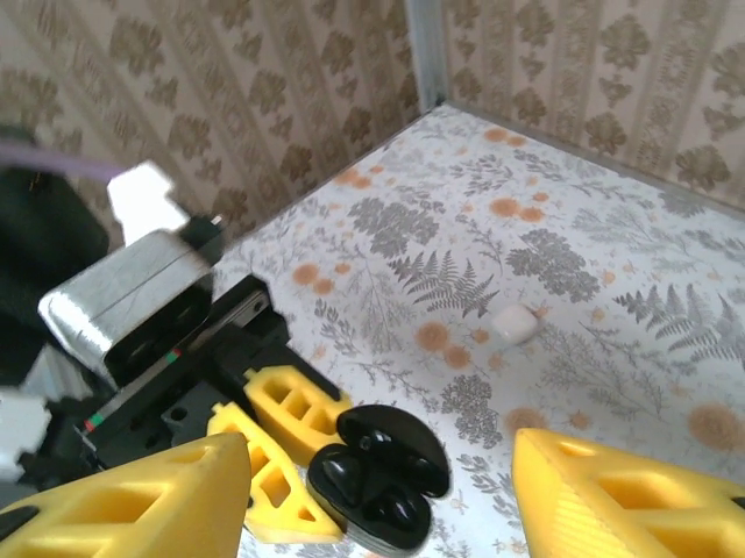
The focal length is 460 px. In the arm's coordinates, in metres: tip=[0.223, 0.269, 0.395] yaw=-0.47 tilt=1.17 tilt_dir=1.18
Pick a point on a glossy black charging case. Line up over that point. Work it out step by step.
Glossy black charging case: pixel (370, 483)
Spot straight below the gripper: (425, 535)
Gap right in the picture ≈ -0.018 m
Gap up in the picture ≈ 0.017 m
Picture right, in the arm's axes = (cos(yaw), sin(yaw)) = (cos(-0.47), sin(-0.47)) = (0.892, -0.453)
Picture up, in the arm's axes = (-sin(yaw), cos(yaw)) = (0.453, 0.892)
Move = gap right * picture right + gap up * picture up = -0.018 * (0.892, -0.453) + 0.017 * (0.453, 0.892) = (-0.008, 0.023) m
New position = tip + move = (0.223, 0.269) + (-0.008, 0.023) = (0.215, 0.292) m
Distance to move = sqrt((-0.008)^2 + 0.023^2) = 0.024 m
Lined up already (within 0.02 m)? 0.024 >= 0.02, so no
